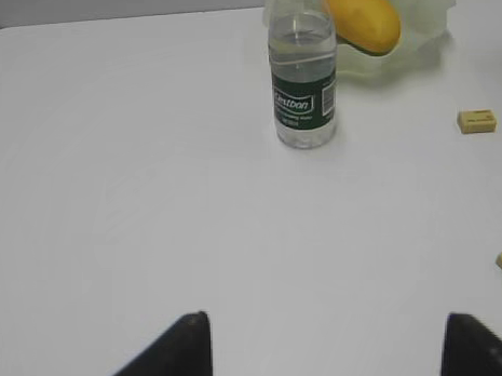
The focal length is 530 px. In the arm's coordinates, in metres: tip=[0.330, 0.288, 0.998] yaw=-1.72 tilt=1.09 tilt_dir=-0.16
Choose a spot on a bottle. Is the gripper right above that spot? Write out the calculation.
Bottle: pixel (302, 41)
Going straight down, the gripper lands: below the picture
Gap right in the picture ≈ -0.011 m
Gap up in the picture ≈ 0.336 m
Picture right, in the arm's axes = (cos(yaw), sin(yaw)) = (cos(-1.72), sin(-1.72)) = (-0.149, -0.989)
Picture up, in the arm's axes = (-sin(yaw), cos(yaw)) = (0.989, -0.149)
Move = gap right · picture right + gap up · picture up = -0.011 · (-0.149, -0.989) + 0.336 · (0.989, -0.149) = (0.334, -0.039) m
Target = tip + move = (0.330, 0.288) + (0.334, -0.039) = (0.664, 0.249) m
Length of the move = √(0.334² + (-0.039)²) = 0.336 m
Lined up (within 0.02 m)? 0.336 ≥ 0.02, so no
